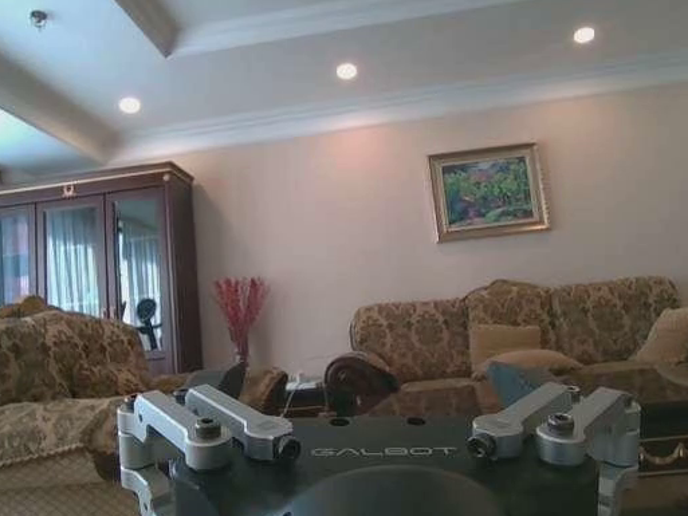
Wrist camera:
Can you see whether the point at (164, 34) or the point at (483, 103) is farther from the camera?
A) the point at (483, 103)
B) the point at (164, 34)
A

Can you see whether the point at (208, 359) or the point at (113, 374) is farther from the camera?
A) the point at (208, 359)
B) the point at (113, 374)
A

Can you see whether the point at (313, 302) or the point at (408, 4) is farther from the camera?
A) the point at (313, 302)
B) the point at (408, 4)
A

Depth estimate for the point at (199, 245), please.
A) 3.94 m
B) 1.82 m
A

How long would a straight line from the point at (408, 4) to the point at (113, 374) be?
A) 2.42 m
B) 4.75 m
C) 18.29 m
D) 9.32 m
A

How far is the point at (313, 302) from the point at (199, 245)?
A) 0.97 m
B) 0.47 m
A

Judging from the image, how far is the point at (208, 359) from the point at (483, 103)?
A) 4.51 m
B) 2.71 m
B

